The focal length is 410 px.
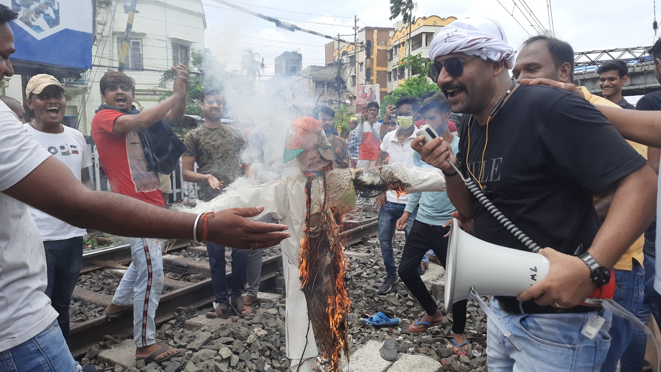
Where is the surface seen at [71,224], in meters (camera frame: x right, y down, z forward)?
(-1.07, 0.16, 1.72)

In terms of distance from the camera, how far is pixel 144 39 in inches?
237

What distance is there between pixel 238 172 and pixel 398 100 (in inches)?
178

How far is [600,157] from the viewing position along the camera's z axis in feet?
5.46

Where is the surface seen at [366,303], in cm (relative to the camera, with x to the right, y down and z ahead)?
(49, 160, 565)

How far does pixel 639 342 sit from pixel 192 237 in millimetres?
3287

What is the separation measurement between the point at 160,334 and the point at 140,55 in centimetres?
467

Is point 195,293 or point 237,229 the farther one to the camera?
point 195,293

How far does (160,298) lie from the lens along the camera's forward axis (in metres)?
4.94

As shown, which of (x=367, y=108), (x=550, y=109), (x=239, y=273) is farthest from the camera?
(x=367, y=108)

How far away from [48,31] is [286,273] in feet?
27.6

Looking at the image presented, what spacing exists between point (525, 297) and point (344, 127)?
12301 mm

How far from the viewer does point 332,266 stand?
334cm

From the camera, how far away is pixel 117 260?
22.9 feet

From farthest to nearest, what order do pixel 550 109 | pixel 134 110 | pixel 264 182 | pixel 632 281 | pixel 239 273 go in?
pixel 239 273 > pixel 134 110 > pixel 264 182 > pixel 632 281 > pixel 550 109

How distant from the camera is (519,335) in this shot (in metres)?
1.94

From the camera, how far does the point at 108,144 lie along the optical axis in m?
4.12

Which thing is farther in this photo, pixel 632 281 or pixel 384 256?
pixel 384 256

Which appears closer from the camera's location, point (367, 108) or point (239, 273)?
point (239, 273)

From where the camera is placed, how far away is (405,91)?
33531 mm

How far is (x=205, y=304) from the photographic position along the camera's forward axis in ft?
18.6

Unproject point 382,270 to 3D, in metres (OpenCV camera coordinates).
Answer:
(0.86, 1.40, 6.86)

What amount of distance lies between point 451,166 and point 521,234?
0.52m
